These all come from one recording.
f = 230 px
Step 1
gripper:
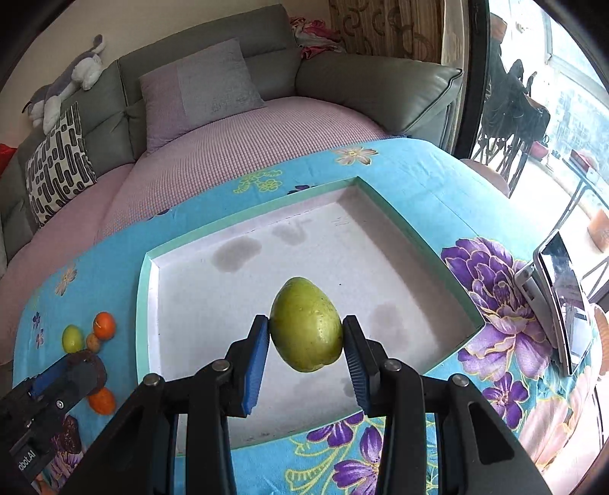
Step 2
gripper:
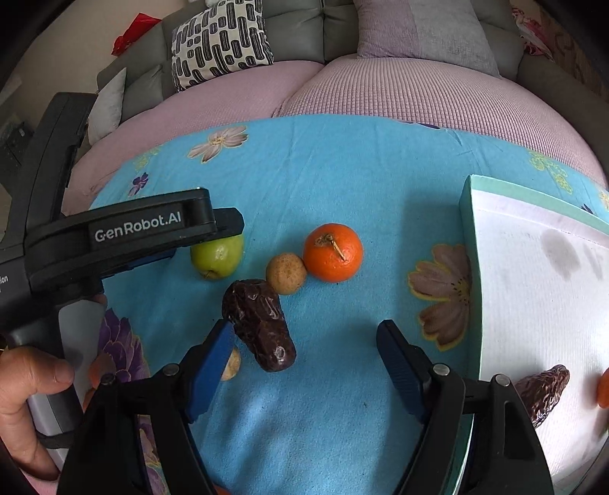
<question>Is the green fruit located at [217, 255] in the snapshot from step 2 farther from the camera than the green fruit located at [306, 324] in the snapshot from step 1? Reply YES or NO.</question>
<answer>YES</answer>
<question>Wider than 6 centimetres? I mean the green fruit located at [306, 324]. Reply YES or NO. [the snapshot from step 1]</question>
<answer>NO</answer>
